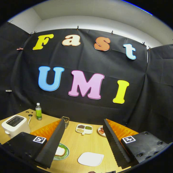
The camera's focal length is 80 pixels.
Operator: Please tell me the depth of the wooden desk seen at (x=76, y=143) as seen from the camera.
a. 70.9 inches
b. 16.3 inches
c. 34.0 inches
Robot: b.
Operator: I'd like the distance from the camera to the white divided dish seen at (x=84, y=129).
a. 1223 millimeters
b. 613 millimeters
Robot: b.
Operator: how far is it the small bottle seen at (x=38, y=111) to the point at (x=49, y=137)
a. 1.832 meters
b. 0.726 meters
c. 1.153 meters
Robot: b.
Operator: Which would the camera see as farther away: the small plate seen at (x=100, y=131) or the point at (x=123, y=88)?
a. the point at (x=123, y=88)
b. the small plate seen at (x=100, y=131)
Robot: a.
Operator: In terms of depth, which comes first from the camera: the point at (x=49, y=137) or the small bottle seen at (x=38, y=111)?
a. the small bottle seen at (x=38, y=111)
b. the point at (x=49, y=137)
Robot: b.
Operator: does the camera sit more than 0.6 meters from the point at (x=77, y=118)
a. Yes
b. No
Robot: a.
